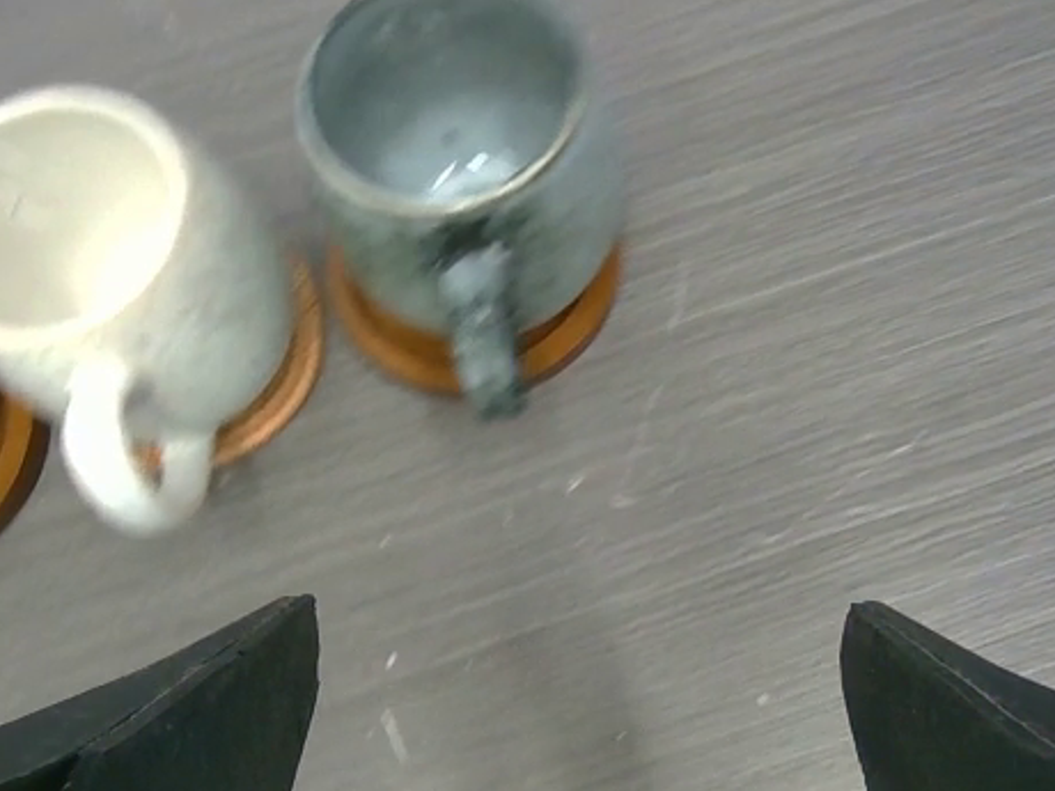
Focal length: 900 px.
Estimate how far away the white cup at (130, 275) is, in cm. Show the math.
Physical span: about 8.8 cm
Edge pixels: (1, 385), (238, 185)
Apparent span = sqrt((238 - 1)^2 + (385 - 185)^2) = 310 px
Distance = focal length * physical span / apparent span = 900 * 8.8 / 310 = 25.5 cm
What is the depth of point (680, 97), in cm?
34.9
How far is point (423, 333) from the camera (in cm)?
31.6
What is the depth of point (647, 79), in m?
0.351
